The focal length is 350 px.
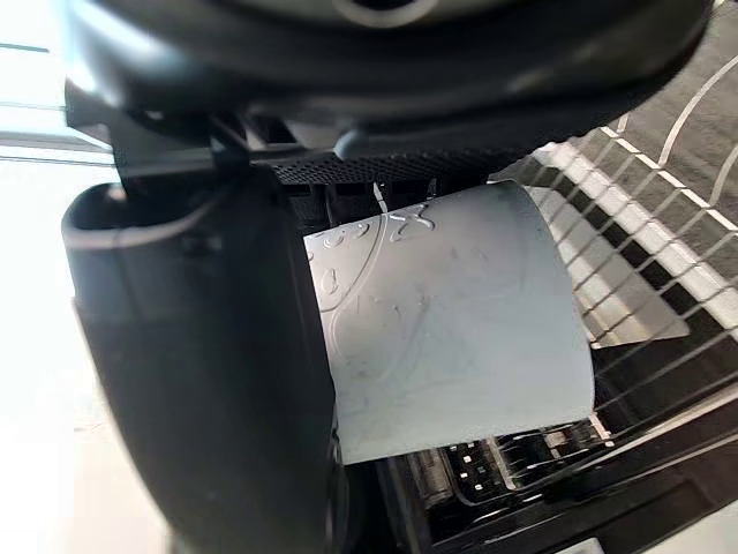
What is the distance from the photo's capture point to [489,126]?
0.174 feet

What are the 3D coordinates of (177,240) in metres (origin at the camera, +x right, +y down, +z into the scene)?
(-0.025, -0.005, 0.045)

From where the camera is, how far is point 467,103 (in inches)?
1.87

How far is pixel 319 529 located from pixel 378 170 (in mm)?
76

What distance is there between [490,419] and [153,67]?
8.4 cm

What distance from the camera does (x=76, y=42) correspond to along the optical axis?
42 millimetres

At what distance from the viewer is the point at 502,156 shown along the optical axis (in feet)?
0.251

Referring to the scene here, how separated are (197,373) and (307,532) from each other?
3.9 cm

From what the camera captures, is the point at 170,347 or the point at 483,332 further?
the point at 483,332

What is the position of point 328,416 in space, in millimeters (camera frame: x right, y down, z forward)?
(-9, 26, 69)

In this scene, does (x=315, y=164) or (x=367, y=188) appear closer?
(x=315, y=164)

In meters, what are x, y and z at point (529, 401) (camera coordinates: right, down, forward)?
(0.033, 0.026, 0.076)

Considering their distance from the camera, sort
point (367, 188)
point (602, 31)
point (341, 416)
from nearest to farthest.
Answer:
point (602, 31), point (341, 416), point (367, 188)

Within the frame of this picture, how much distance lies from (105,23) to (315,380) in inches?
2.27

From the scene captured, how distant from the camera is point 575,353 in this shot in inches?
2.94

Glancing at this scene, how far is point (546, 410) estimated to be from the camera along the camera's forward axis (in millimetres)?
76

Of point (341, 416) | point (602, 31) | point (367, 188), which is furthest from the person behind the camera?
point (367, 188)

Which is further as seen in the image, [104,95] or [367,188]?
[367,188]

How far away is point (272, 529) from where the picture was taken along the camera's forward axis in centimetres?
6.1

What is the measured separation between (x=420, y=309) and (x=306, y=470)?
0.040 meters

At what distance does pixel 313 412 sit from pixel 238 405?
15mm

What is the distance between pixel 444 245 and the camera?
85mm

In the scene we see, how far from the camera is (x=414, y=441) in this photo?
0.078 metres
